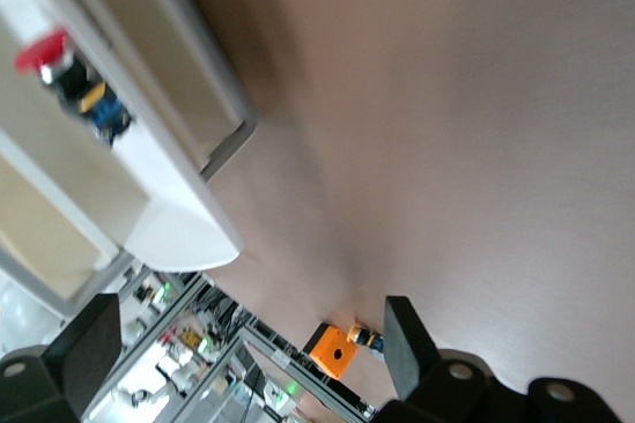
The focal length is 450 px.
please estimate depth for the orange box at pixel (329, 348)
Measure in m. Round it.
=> approx. 0.92 metres
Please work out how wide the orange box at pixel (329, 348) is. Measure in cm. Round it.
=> approx. 9 centimetres
